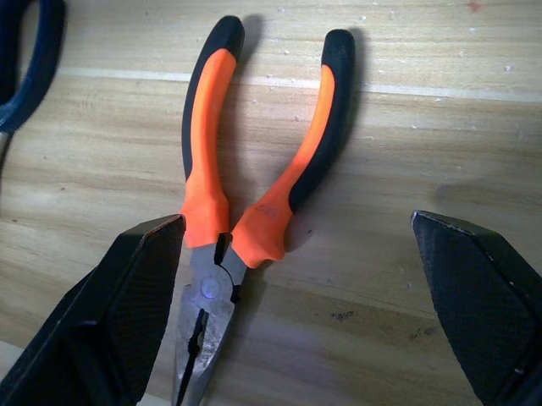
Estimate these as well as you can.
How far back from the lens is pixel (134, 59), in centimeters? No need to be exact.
It's roughly 16 cm from the lens.

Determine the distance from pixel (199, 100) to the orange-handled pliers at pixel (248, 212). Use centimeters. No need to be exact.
The distance is about 5 cm.

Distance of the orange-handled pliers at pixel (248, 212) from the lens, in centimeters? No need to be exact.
It's about 12 cm away.

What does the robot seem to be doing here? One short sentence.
It looks like it's lining up its open gripper to pick up the pliers.

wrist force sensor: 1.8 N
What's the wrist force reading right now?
1.8 N

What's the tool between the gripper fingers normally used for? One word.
Gripping

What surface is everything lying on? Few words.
A light wood-grain surface

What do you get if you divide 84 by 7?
84 divided by 7 is 12.

